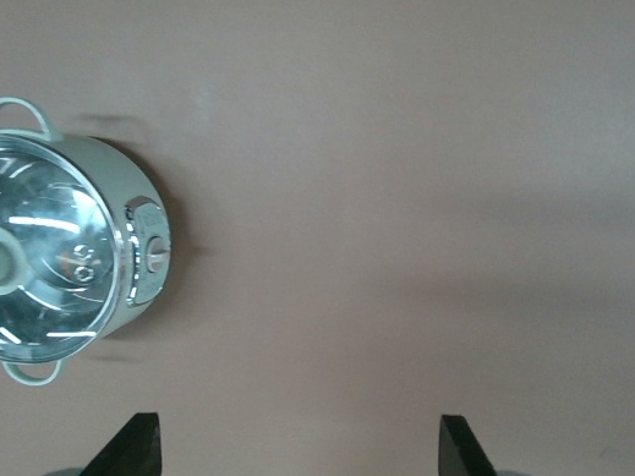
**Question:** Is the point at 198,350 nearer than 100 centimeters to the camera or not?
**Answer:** yes

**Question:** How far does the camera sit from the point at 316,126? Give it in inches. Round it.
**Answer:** 23

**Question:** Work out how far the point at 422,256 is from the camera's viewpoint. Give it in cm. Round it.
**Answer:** 58

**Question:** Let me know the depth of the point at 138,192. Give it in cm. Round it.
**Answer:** 54

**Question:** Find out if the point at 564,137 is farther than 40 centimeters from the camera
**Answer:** yes

